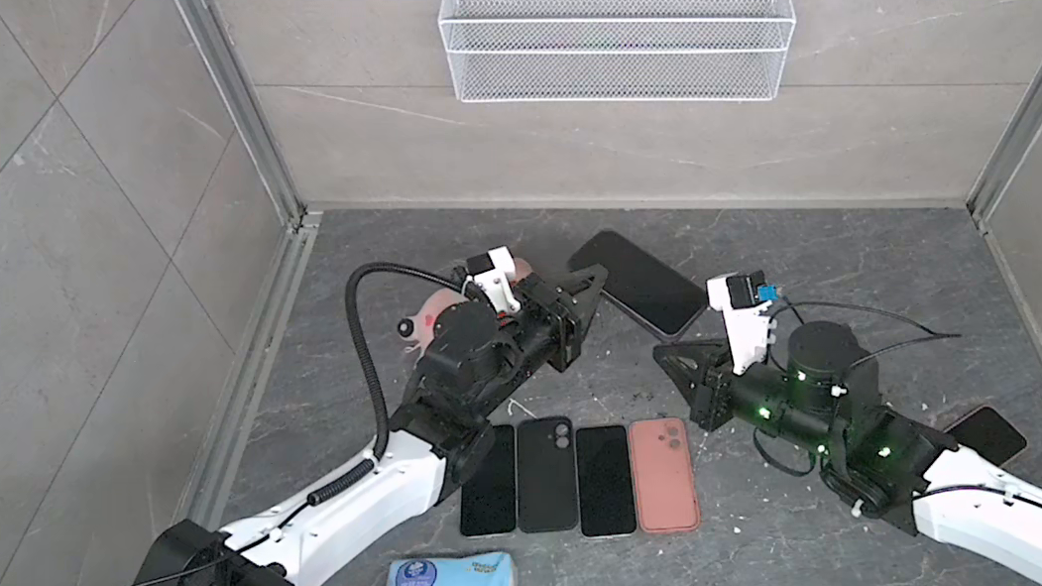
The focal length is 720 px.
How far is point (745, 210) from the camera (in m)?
1.233
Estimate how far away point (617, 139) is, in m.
1.181
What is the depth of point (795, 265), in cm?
115.9
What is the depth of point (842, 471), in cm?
58.9
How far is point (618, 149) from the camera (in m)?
1.187
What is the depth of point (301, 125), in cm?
114.2
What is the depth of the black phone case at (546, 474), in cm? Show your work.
True size ≈ 15.0 cm
Endpoints: (546, 417), (546, 532)
Size in the image = 532 − 417 = 115 px
Depth = focal length × true size / size in the image = 720 × 15.0 / 115 = 93.9 cm
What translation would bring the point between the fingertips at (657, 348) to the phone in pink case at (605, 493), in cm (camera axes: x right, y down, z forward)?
-5.5, 20.0, 16.0
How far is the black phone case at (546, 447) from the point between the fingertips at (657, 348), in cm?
28.3
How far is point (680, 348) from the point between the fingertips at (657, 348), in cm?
4.0
